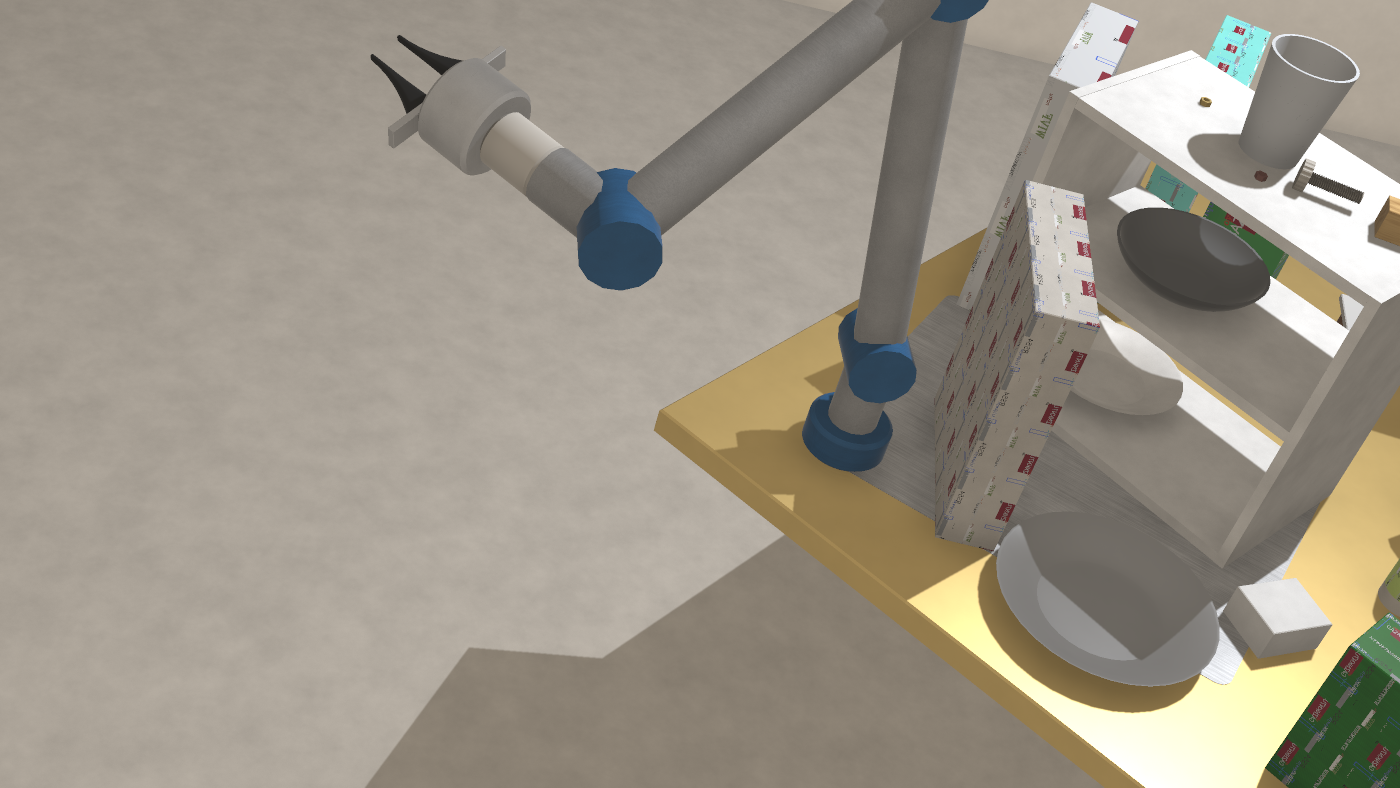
How much length does the cup have?
A: 0.12 m
B: 0.23 m
C: 0.45 m
D: 0.06 m
Answer: A: 0.12 m
What's the actual width across the cup?
A: 0.07 m
B: 0.04 m
C: 0.24 m
D: 0.13 m
Answer: A: 0.07 m
Range to the cup?
A: 2.25 m
B: 1.54 m
Answer: B: 1.54 m
